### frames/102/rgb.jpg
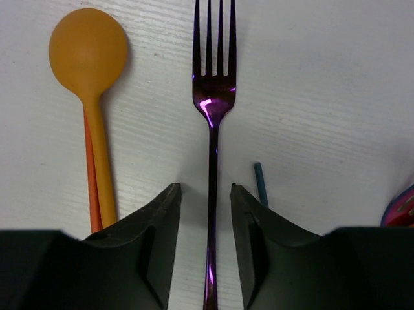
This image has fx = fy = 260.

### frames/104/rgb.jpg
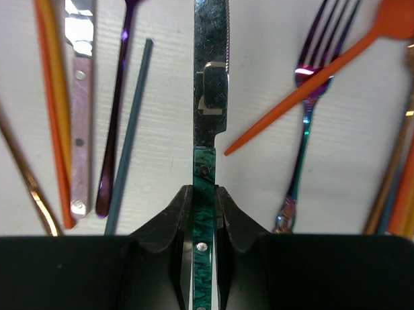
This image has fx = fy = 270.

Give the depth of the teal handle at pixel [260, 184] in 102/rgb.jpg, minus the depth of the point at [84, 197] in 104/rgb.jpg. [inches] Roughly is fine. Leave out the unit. -2
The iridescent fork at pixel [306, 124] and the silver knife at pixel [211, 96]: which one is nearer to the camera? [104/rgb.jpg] silver knife
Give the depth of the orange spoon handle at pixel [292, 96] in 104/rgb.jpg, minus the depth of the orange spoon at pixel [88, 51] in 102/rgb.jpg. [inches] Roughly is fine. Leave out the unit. 2
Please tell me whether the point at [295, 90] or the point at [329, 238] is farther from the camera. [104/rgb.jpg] point at [295, 90]
